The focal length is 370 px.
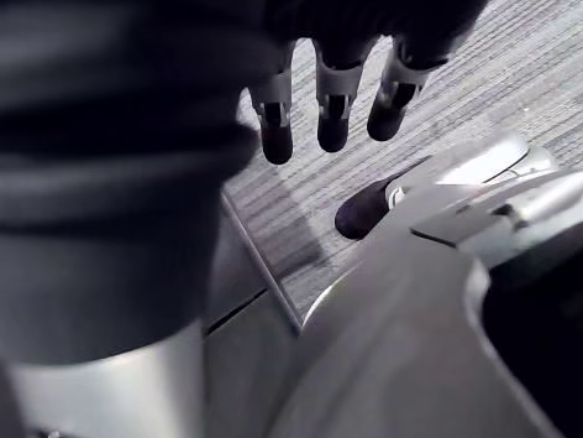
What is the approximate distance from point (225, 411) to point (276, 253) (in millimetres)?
434

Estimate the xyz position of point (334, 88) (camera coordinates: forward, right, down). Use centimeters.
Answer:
(15.8, 1.8, -5.5)

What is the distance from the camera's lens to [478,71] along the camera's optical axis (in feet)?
1.81

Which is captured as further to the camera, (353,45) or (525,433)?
(353,45)

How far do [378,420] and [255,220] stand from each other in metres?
0.61

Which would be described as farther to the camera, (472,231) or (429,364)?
(472,231)

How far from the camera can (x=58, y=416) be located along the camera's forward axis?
0.07 m

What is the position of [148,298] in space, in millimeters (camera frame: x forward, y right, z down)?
(64, -25, 14)

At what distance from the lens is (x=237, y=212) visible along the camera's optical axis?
0.69 m

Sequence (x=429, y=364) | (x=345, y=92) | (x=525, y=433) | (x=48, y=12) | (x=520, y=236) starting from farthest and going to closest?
(x=345, y=92) > (x=520, y=236) > (x=429, y=364) > (x=525, y=433) > (x=48, y=12)

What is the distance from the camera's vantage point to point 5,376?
0.15 meters

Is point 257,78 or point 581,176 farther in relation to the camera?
point 581,176

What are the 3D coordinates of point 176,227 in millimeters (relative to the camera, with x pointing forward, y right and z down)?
(64, -20, 1)

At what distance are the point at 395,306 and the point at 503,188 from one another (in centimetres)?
10.2

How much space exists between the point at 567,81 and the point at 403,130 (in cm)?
22.4

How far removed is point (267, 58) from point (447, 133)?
57.0 cm

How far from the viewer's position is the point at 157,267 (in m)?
0.06

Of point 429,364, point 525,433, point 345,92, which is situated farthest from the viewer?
point 345,92

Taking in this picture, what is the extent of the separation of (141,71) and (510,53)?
628 mm

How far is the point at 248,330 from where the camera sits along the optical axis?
33.2cm

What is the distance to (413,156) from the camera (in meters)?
0.59

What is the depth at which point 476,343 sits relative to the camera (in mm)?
84

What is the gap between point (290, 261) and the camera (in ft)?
2.20
